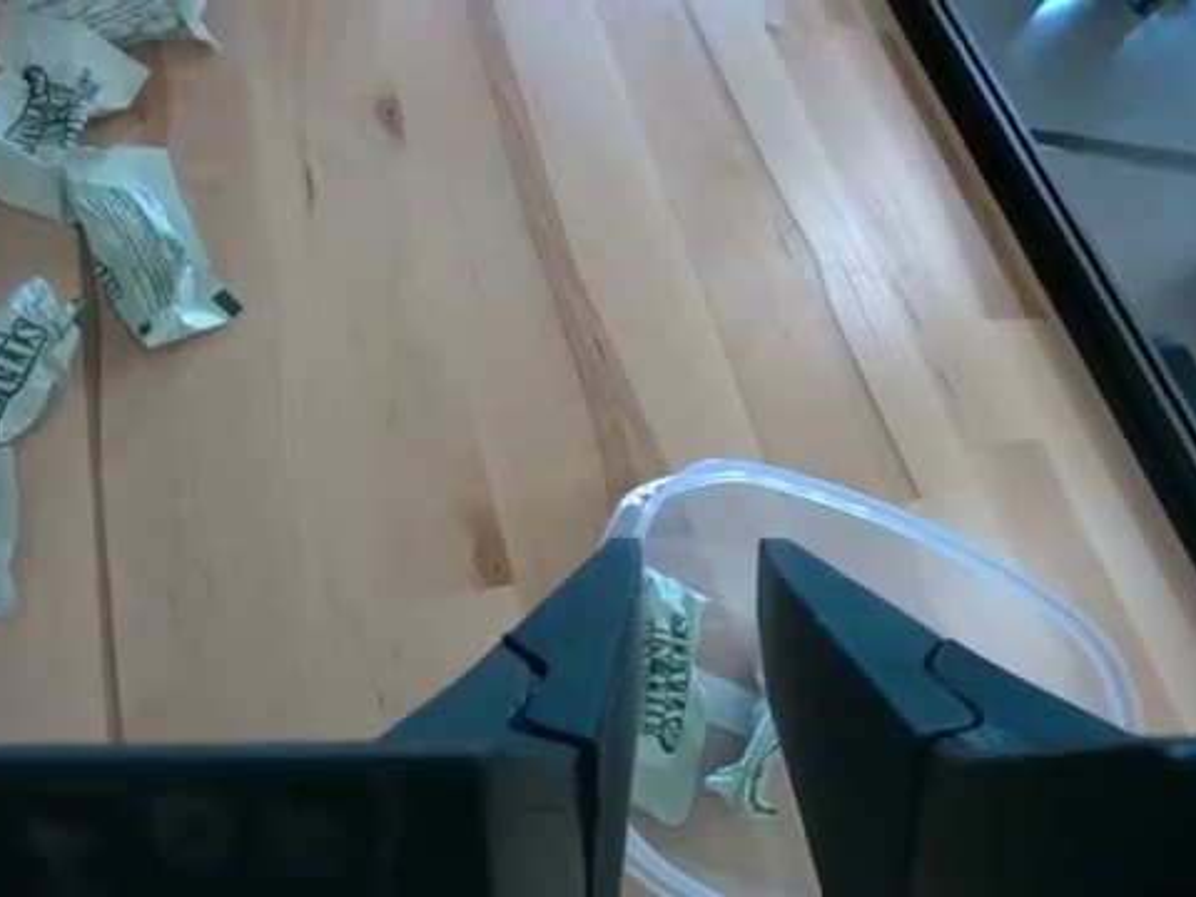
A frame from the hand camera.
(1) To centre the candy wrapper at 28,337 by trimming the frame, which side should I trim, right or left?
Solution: right
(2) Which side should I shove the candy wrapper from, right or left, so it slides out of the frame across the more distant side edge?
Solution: left
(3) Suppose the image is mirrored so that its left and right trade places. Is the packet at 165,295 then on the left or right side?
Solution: right
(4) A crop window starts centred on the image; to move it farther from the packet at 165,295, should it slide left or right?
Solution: right
